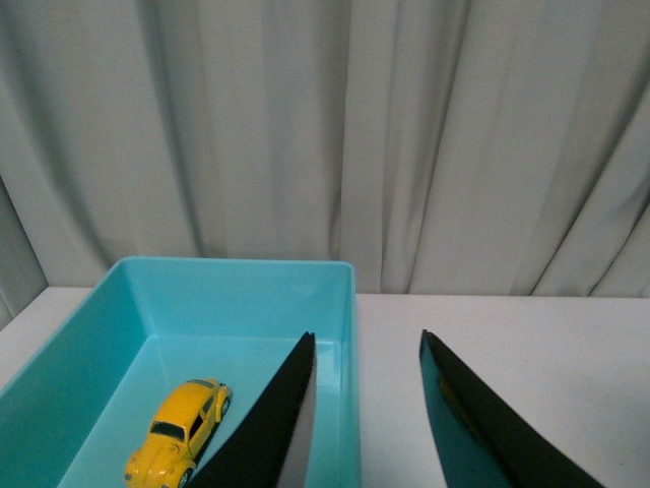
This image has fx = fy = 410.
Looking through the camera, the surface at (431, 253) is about 0.489 metres away.
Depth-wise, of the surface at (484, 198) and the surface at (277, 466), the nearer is the surface at (277, 466).
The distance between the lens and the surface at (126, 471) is 0.299 metres.
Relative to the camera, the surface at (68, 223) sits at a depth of 0.470 metres.
